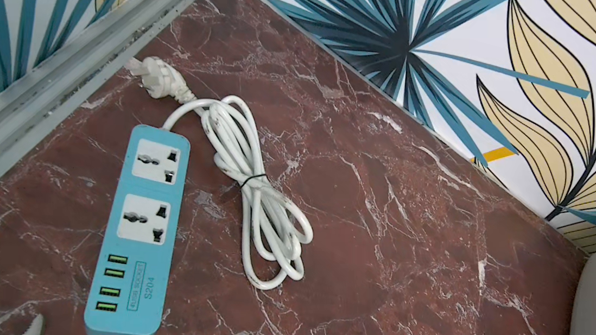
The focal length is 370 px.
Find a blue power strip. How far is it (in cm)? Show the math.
Location: (132, 271)
Edge pixels: (106, 229), (174, 242)
Apparent span = sqrt((174 - 106)^2 + (242 - 229)^2) = 69 px
Actual span ≈ 4.8 cm
Distance = focal length * actual span / apparent span = 370 * 4.8 / 69 = 25.7 cm
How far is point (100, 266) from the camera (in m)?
0.252
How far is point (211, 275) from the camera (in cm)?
31.3
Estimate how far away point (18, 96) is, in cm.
34.4
